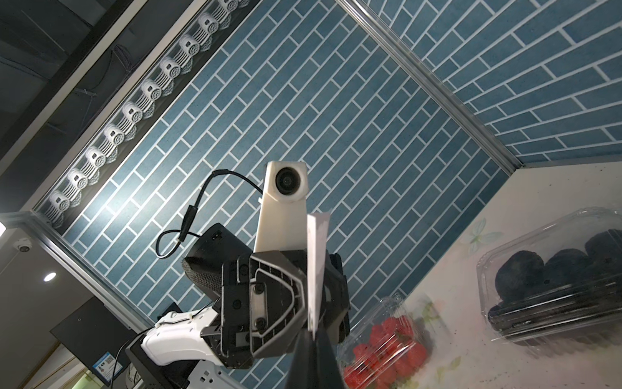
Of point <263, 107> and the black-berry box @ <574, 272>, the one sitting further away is point <263, 107>.
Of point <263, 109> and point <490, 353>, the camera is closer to point <490, 353>.
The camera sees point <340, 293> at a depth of 20.9 centimeters.
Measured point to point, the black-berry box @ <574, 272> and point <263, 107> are 68.9 centimeters apart.
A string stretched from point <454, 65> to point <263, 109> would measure 50.2 centimeters.
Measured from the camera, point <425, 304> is 63.7 centimeters away.
